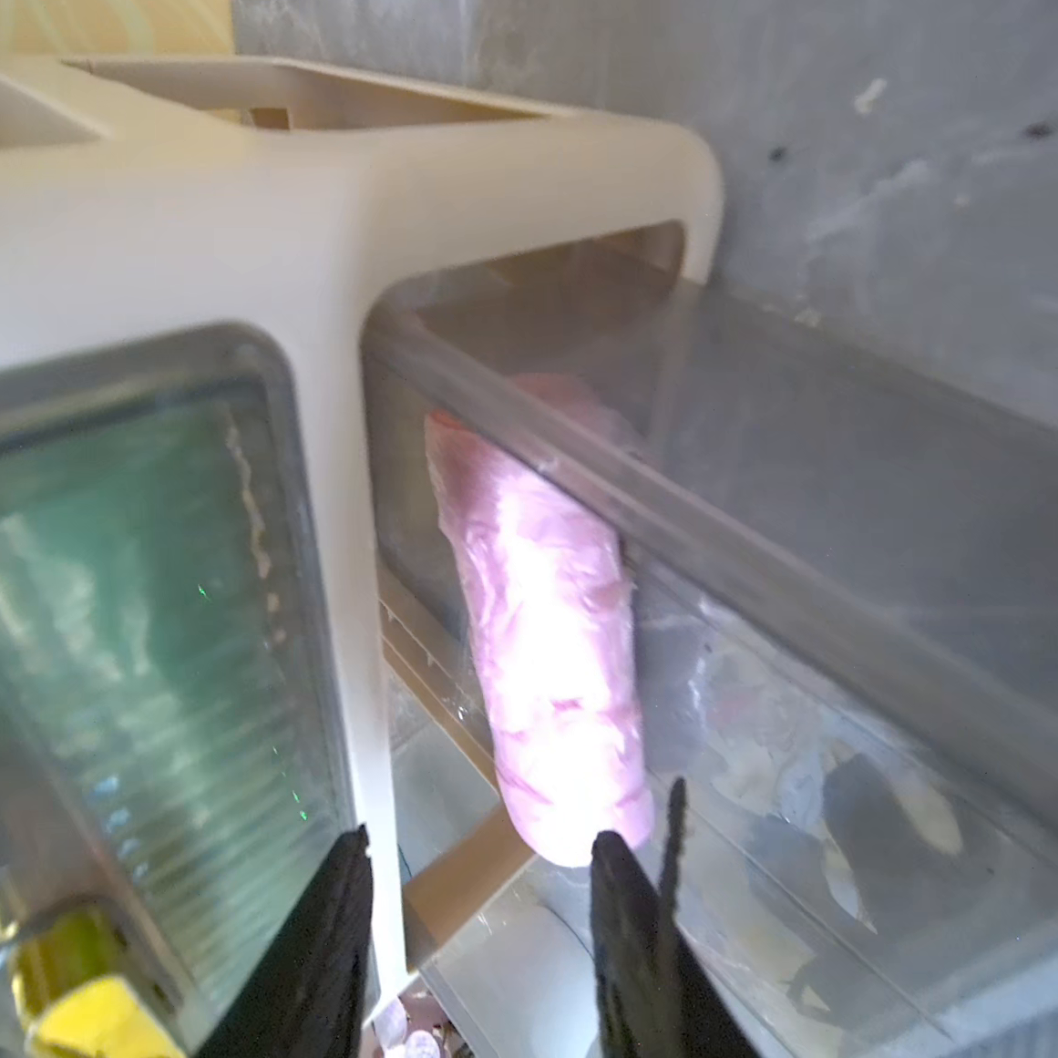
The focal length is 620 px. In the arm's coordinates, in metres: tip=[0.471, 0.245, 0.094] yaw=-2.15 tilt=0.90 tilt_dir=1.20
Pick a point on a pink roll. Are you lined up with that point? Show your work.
Pink roll: pixel (534, 550)
Where the gripper would land if it went straight down: (769, 607)
Gap right in the image: about -0.026 m
Gap up in the image: about 0.024 m
Image right, in the arm's axes = (cos(yaw), sin(yaw)) = (cos(-2.15), sin(-2.15)) = (-0.547, -0.837)
Image up, in the arm's axes = (-sin(yaw), cos(yaw)) = (0.837, -0.547)
Move = gap right * image right + gap up * image up = -0.026 * (-0.547, -0.837) + 0.024 * (0.837, -0.547) = (0.034, 0.009) m
Target = tip + move = (0.471, 0.245) + (0.034, 0.009) = (0.505, 0.254) m
Length of the move = sqrt(0.034^2 + 0.009^2) = 0.035 m
Lined up (within 0.02 m)? 0.035 >= 0.02, so no
